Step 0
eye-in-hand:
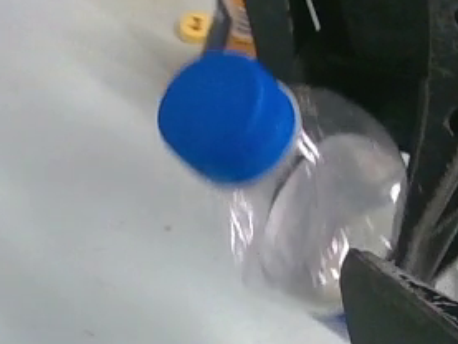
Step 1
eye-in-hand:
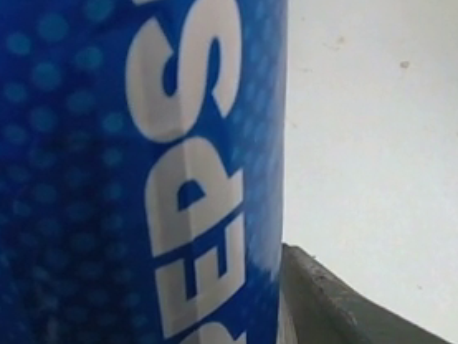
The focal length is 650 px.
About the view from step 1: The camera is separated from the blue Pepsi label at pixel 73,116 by fifty-seven millimetres.
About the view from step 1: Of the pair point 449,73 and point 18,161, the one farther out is point 449,73.
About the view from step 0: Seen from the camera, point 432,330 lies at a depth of ninety-nine millimetres.
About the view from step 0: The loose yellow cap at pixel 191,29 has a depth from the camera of six hundred five millimetres.
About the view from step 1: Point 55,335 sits seventy-three millimetres from the camera.
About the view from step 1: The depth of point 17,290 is sixty-nine millimetres.
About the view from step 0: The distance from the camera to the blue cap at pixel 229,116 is one hundred fifty-three millimetres.
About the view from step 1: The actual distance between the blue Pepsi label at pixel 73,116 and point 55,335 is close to twenty-nine millimetres.
